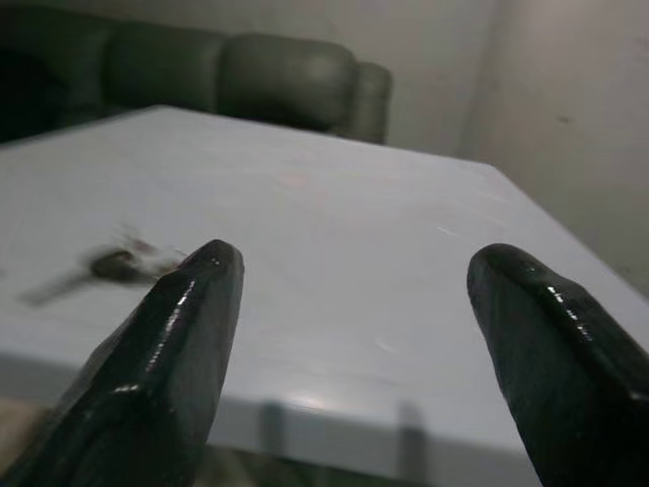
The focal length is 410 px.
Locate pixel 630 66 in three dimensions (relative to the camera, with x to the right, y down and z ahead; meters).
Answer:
(0.585, -0.331, 0.780)

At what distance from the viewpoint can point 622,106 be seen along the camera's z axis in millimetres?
783

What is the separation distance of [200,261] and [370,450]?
0.17 m

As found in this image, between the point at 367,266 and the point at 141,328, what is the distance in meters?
0.32

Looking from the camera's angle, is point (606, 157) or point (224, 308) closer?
point (224, 308)

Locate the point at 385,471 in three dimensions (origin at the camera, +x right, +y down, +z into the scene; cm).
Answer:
(3.3, 12.0, 21.3)

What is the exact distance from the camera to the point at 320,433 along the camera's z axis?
212 mm

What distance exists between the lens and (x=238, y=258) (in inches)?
4.02

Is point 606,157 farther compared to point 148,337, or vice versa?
point 606,157

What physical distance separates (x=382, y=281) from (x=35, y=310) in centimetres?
25.1

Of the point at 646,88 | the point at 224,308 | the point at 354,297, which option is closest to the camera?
the point at 224,308

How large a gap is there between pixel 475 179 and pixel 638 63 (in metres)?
0.37

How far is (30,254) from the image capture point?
0.32 metres

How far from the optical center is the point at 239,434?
219 millimetres

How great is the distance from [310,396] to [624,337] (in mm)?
187

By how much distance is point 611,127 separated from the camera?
0.79 meters

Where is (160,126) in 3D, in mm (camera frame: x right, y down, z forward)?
(-348, -245, 881)

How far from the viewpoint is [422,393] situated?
240 mm

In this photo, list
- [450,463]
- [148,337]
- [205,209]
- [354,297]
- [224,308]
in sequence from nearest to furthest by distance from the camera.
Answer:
1. [148,337]
2. [224,308]
3. [450,463]
4. [354,297]
5. [205,209]

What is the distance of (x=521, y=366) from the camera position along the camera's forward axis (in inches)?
3.06

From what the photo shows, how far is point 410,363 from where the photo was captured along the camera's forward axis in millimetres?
260

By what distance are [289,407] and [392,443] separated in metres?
0.06

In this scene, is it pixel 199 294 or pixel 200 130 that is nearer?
pixel 199 294
